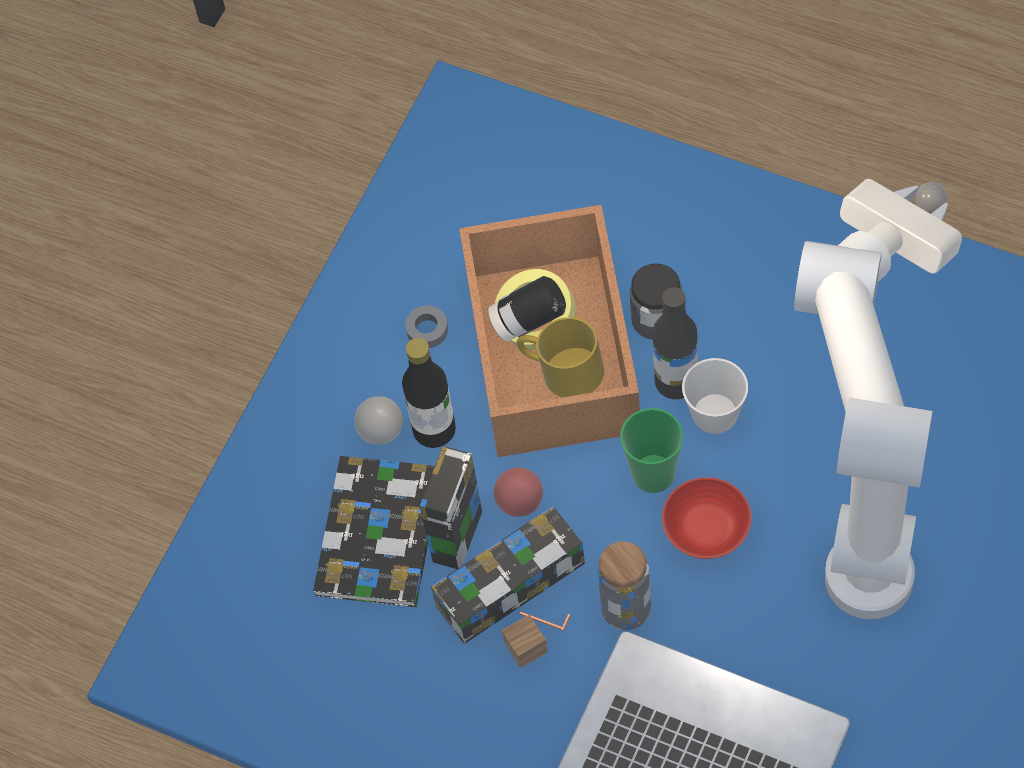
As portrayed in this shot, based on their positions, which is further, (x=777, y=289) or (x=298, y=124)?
(x=298, y=124)

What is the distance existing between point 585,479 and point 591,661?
0.266 m

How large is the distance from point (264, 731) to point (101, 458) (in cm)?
106.2

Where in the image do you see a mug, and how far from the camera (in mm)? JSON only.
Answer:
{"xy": [567, 356], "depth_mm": 3605}

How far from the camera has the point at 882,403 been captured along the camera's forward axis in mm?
2996

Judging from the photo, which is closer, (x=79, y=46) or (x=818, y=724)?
(x=818, y=724)

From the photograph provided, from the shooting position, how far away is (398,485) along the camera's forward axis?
3550 millimetres

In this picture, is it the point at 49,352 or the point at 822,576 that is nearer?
the point at 822,576

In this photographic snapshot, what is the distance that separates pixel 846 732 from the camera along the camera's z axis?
3350 millimetres

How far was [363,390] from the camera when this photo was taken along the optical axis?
3643 millimetres

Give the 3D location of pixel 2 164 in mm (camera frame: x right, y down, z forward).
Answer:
(-909, -391, 4649)

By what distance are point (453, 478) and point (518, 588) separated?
0.578 feet

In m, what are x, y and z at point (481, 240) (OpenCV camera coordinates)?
(-0.042, -0.200, 3.631)

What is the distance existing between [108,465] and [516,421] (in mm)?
1094

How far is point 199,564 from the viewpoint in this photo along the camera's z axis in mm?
3534

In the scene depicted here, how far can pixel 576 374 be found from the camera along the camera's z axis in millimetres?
3522

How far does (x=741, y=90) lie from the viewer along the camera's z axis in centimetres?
461.4

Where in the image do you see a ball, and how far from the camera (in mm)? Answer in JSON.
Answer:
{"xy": [931, 196], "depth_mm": 3385}

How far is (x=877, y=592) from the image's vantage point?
3.408 meters
